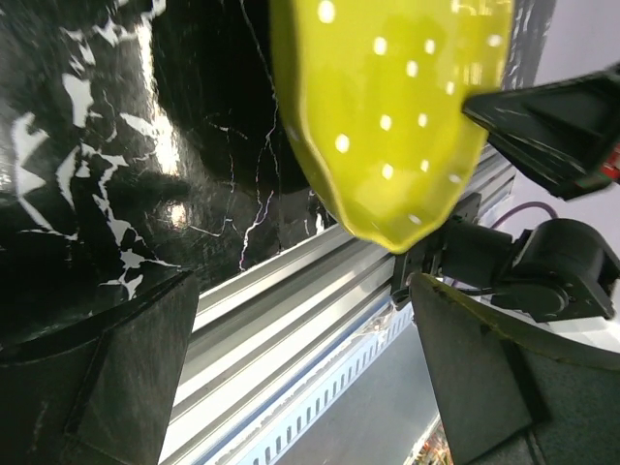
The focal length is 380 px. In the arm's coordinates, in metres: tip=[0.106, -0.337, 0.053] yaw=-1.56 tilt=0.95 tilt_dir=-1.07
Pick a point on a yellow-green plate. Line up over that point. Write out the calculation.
Yellow-green plate: pixel (375, 75)
Going straight down, the gripper lands at: (226, 246)
Error right in the image ≈ 0.081 m
Error up in the image ≈ 0.072 m
Image right, in the arm's axes = (cos(yaw), sin(yaw)) = (cos(-1.56), sin(-1.56)) = (0.011, -1.000)
Image up, in the arm's axes = (-sin(yaw), cos(yaw)) = (1.000, 0.011)
Move = error right × image right + error up × image up = 0.081 × (0.011, -1.000) + 0.072 × (1.000, 0.011) = (0.073, -0.080) m
New position = tip + move = (0.106, -0.337) + (0.073, -0.080) = (0.179, -0.417) m
Length of the move = √(0.073² + (-0.080)²) = 0.108 m
Lined up already (within 0.02 m)? 0.108 ≥ 0.02, so no
